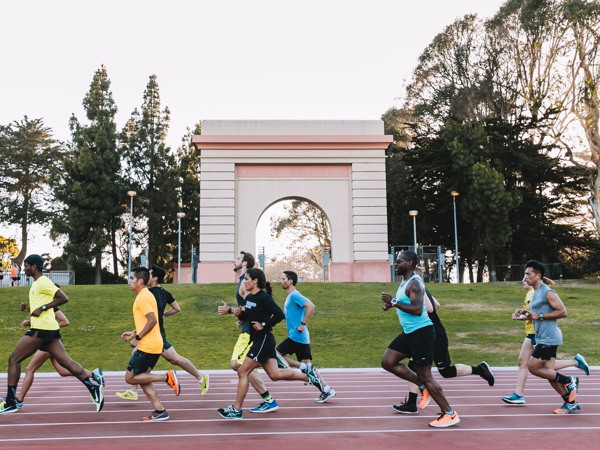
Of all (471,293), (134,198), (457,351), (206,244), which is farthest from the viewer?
(134,198)

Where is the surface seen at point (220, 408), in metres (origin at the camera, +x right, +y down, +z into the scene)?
(-1.04, 2.37, 7.84)

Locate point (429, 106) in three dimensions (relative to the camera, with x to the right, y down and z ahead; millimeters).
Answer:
(8757, -8044, 41184)

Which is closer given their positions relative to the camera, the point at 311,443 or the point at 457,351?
the point at 311,443

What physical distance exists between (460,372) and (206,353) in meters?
7.95

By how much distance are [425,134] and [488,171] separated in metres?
9.44

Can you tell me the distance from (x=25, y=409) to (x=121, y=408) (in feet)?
4.18

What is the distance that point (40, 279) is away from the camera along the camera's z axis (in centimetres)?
786

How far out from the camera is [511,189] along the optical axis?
32.8 metres

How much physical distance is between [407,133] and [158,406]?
43382 millimetres

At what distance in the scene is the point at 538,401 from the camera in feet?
27.9

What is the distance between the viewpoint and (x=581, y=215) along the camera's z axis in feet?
128

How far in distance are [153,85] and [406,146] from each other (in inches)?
760

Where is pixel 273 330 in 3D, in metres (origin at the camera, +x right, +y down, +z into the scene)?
(-0.75, 3.00, 17.29)

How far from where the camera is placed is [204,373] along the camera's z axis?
1176 cm

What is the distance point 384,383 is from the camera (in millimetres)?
10544

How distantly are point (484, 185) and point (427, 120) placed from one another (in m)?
13.4

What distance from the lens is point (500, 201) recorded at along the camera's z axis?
3103cm

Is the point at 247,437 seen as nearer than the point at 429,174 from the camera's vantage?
Yes

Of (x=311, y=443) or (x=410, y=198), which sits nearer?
(x=311, y=443)

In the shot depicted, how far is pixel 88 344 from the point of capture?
15.1 meters

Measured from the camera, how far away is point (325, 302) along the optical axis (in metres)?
20.7

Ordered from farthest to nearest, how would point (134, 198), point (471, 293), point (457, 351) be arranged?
point (134, 198) → point (471, 293) → point (457, 351)
